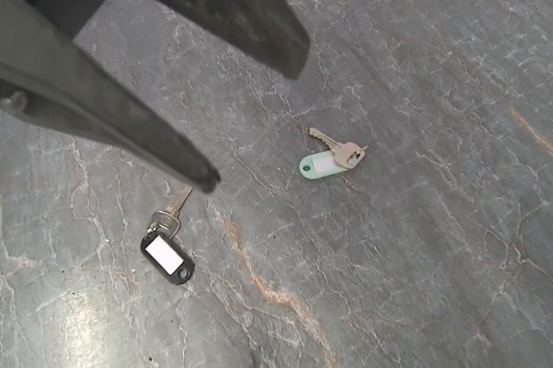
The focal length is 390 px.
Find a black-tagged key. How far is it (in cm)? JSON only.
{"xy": [161, 249], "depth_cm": 30.4}
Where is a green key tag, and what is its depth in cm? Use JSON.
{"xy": [316, 166], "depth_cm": 32.9}
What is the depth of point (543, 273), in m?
0.28
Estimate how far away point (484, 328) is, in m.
0.27
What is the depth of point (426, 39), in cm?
38.6
